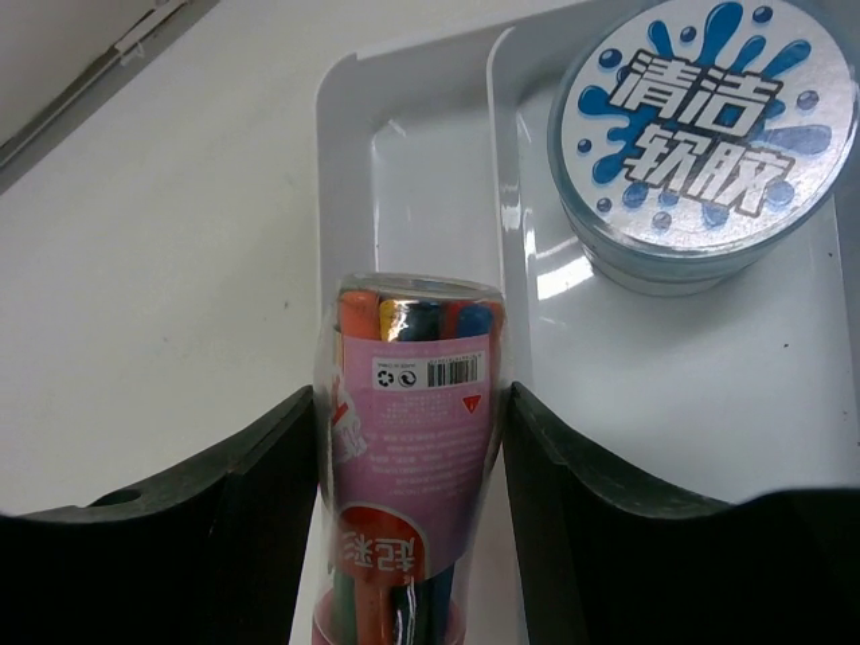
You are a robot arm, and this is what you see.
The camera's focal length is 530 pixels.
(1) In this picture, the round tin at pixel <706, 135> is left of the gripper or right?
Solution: right
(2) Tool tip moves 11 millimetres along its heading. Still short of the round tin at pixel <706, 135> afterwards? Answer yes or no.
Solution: yes
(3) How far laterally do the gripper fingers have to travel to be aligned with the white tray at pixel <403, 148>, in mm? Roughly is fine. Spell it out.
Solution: six millimetres to the left
